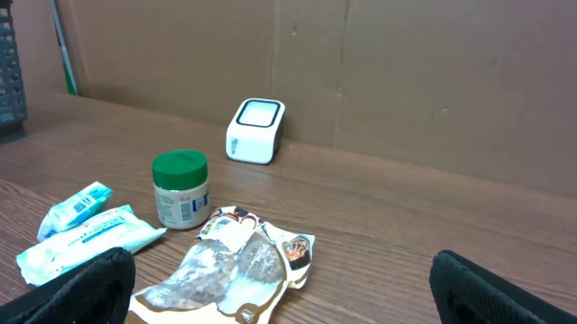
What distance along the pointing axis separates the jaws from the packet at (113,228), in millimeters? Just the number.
205

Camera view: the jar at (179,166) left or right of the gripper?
left

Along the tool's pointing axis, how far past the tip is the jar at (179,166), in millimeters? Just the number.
255

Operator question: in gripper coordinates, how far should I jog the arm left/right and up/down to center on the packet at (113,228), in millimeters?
192 to the left; 152 down

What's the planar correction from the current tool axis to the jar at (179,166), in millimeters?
126 to the left; 99 down

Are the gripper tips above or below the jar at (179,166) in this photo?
below

